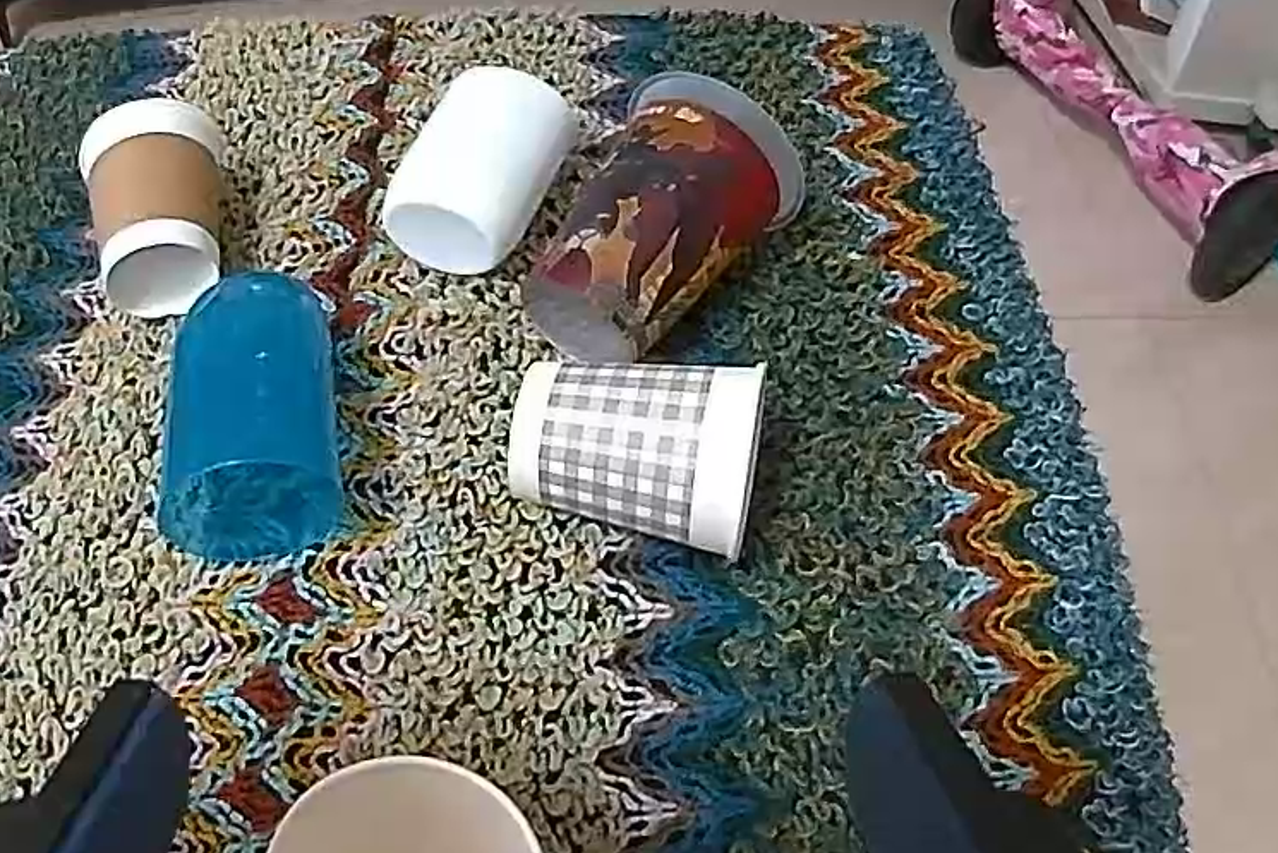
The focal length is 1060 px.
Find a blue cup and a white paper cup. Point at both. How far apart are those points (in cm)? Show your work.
Blue cup: at (251, 457), depth ≈ 34.1 cm
White paper cup: at (470, 186), depth ≈ 43.1 cm
Difference in the image plane ≈ 12.7 cm
Depth difference = 43.1 - 34.1 = 9.0 cm
Total distance = √(difference in the image plane² + depth difference²) = √(12.7² + 9.0²) = 15.6 cm
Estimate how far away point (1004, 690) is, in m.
0.348
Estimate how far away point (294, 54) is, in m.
0.563
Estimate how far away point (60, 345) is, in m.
0.449
